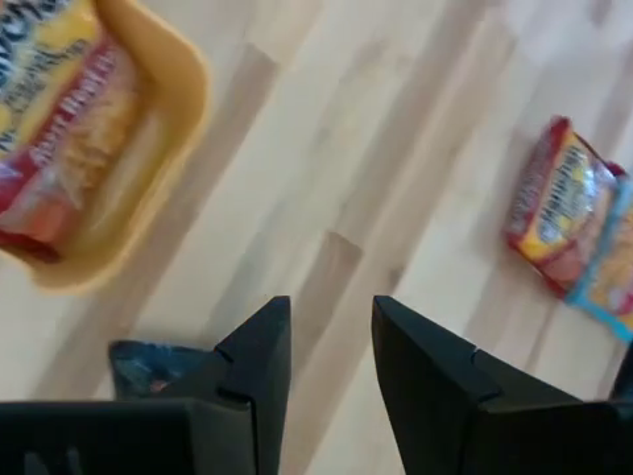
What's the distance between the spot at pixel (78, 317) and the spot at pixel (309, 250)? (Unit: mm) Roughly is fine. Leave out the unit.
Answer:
167
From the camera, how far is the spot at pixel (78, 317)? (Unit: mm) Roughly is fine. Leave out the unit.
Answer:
260
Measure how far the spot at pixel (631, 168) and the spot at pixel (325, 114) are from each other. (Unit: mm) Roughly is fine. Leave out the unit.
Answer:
389
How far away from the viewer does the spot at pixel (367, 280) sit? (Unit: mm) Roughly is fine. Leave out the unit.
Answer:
356
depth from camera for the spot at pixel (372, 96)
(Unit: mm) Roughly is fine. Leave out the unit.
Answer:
355
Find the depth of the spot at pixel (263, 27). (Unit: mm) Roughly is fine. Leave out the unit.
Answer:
313
